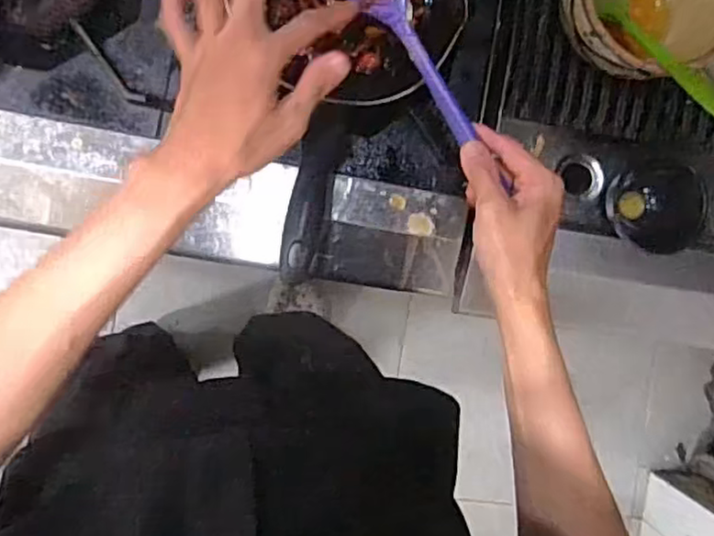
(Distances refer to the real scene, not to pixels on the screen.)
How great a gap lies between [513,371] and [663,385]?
140.1cm

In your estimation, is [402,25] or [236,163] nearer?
[236,163]

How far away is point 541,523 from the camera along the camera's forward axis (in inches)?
18.07

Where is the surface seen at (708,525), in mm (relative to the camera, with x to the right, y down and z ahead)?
(731, 534, 1381)

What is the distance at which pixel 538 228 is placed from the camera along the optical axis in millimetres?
459

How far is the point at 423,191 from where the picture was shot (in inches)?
26.43

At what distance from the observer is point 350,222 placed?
0.67 m

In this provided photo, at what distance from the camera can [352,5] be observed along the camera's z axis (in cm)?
47.2

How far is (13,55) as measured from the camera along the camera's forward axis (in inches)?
24.76

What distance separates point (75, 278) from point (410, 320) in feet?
3.89

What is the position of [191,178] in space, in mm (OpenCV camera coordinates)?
(-102, -56, 424)

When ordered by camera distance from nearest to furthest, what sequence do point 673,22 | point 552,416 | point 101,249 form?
point 101,249 → point 552,416 → point 673,22

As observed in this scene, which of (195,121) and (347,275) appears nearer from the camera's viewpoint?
(195,121)

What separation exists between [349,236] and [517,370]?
0.26m

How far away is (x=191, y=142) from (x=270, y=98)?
0.06 meters

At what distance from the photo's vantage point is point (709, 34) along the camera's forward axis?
0.59m

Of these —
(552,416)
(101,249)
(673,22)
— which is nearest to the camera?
(101,249)

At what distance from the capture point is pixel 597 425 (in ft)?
5.46

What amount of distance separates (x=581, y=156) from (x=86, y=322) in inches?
20.10

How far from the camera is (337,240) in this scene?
0.67 meters

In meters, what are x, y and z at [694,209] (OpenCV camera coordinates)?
(0.347, -0.060, 0.667)

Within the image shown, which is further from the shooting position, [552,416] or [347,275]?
[347,275]

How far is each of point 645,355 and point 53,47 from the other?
1.50 metres
